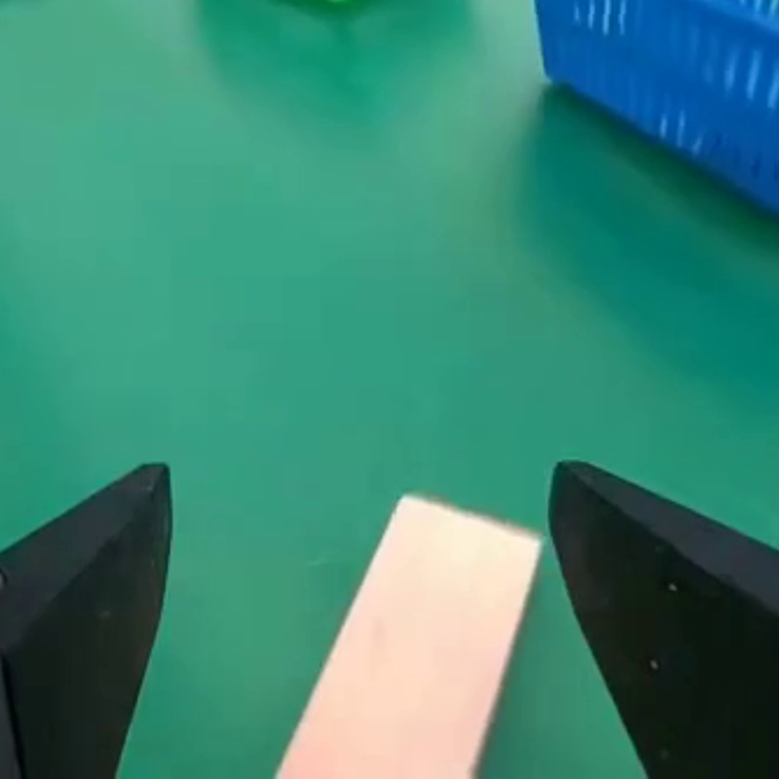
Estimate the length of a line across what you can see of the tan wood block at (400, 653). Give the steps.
True span: about 3.0 cm
Endpoints: (338, 634), (503, 684)
Apparent span = sqrt((503 - 338)^2 + (684 - 634)^2) = 172 px
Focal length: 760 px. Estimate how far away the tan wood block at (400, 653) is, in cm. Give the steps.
Depth = focal length * true span / apparent span = 760 * 3.0 / 172 = 13.3 cm
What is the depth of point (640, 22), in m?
0.219
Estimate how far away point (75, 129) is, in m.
0.309
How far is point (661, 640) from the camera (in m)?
0.079
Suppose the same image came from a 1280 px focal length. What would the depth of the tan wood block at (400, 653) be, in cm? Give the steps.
Depth = focal length * true span / apparent span = 1280 * 3.0 / 172 = 22.3 cm
